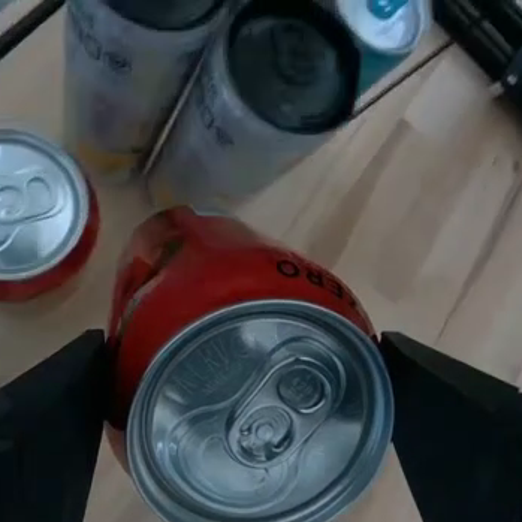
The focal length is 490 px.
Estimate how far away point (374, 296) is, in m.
0.404
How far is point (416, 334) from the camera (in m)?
0.412
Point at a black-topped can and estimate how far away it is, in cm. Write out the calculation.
Location: (269, 105)
Edge pixels: (195, 83), (319, 145)
Size in the image = √((319 − 195)² + (145 − 83)²) = 139 px
Physical size ≈ 5.3 cm
Distance = focal length × physical size / size in the image = 490 × 5.3 / 139 = 18.7 cm
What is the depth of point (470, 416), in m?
0.074
